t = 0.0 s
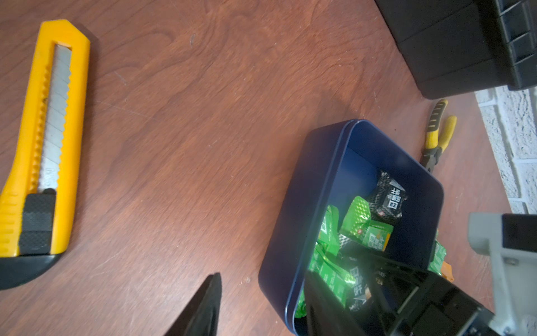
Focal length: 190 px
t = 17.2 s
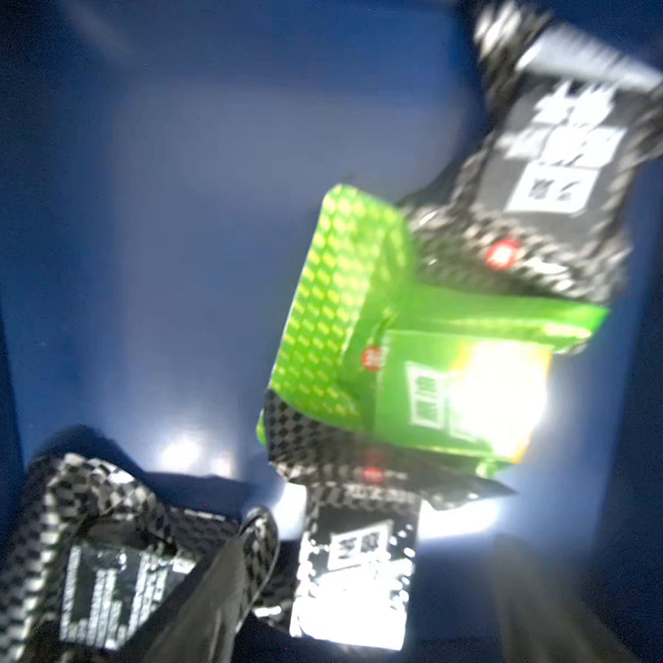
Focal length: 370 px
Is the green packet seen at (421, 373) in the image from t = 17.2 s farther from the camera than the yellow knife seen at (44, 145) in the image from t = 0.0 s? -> No
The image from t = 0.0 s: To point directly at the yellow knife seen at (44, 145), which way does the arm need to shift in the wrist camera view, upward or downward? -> Up
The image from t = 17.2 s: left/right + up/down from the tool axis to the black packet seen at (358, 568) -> Left 0.4 centimeters / down 1.3 centimeters
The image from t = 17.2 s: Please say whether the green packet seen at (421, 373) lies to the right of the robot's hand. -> Yes
